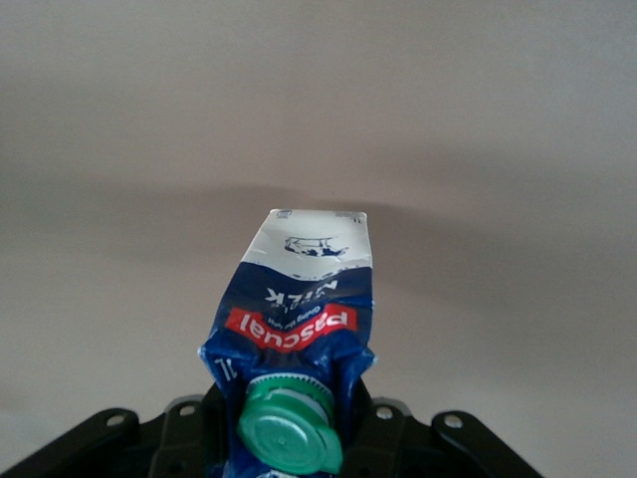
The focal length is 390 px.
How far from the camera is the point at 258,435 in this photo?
126mm

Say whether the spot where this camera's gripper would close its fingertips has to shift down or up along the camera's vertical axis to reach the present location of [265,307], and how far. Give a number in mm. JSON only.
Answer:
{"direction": "up", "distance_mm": 31}

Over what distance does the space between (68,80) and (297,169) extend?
225 millimetres

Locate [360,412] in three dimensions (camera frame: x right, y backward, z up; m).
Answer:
(0.012, -0.117, -0.053)

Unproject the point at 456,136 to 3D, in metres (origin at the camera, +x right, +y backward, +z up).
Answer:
(0.128, -0.364, 0.098)

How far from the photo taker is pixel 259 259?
0.689 feet

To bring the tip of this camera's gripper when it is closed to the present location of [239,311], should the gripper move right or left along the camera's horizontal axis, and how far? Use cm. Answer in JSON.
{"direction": "left", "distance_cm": 2.3}

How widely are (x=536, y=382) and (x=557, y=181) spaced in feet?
0.893

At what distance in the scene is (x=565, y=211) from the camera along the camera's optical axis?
392 mm

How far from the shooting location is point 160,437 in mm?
108

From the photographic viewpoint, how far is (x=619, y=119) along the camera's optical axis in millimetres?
352

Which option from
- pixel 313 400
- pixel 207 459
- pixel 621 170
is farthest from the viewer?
pixel 621 170

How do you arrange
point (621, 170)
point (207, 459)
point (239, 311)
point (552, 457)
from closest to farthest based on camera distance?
point (207, 459)
point (239, 311)
point (621, 170)
point (552, 457)

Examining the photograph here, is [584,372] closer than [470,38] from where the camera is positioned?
No

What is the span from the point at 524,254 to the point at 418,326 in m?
0.143

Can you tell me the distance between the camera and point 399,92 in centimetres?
34.8

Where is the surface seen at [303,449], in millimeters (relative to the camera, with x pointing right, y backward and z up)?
(-6, -124, -68)

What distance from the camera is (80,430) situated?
0.105m

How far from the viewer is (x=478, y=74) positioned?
1.114 feet

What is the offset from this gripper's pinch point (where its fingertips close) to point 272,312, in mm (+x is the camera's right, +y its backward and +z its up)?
(-10, -1, 29)

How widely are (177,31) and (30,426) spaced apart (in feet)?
1.930

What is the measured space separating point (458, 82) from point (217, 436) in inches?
13.36

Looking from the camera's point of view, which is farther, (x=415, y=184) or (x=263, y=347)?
(x=415, y=184)

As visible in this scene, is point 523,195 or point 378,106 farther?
point 523,195

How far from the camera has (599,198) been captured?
385 millimetres

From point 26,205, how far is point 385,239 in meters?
0.385

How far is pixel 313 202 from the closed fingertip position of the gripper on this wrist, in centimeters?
25.2
